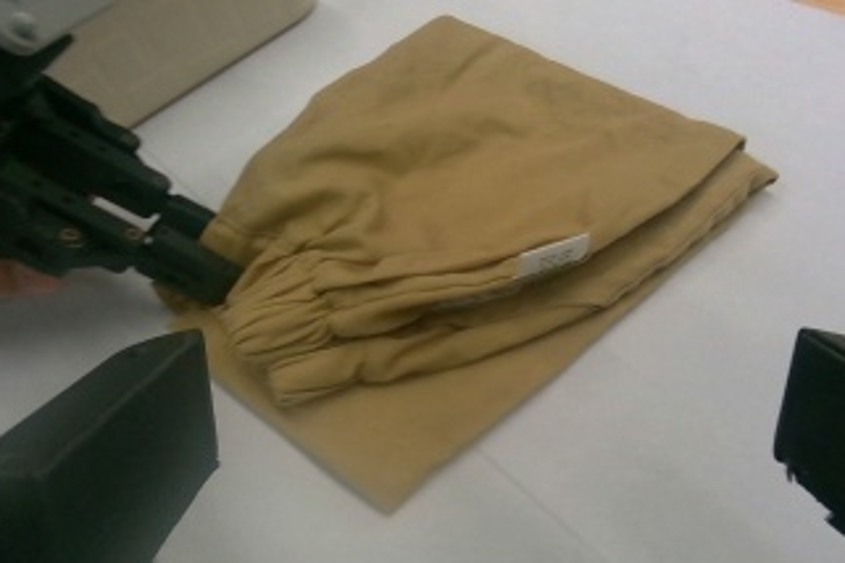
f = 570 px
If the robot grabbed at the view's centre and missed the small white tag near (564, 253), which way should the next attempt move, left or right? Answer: right
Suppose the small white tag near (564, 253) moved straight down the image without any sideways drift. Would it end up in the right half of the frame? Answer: yes
